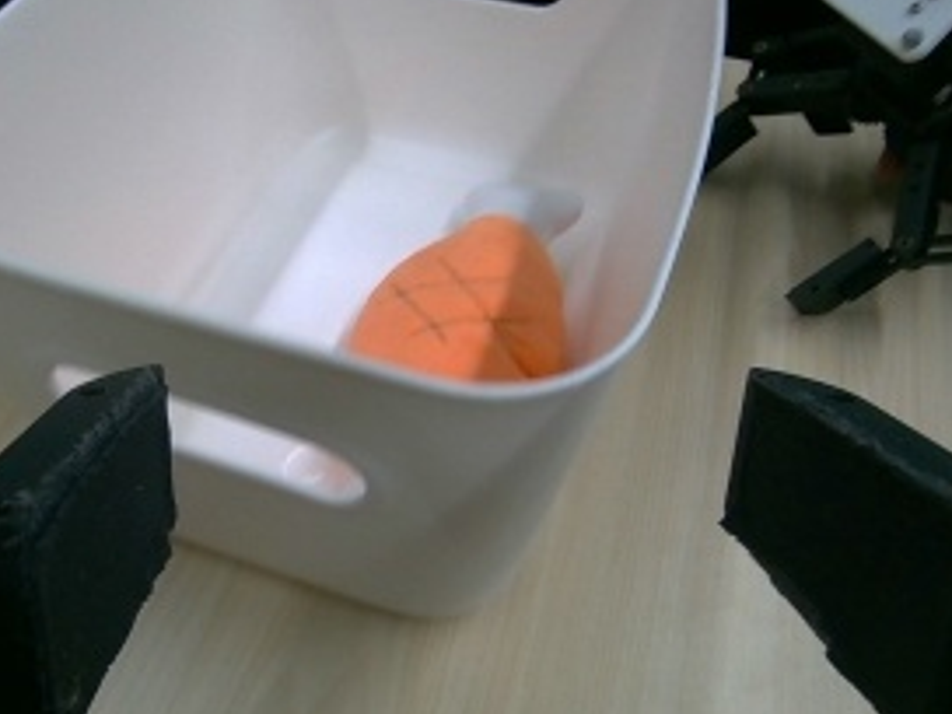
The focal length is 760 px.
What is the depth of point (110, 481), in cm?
7.9
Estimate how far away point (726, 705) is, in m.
0.246
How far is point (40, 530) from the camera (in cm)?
6.6
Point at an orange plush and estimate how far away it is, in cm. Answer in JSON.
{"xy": [463, 309], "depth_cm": 27.2}
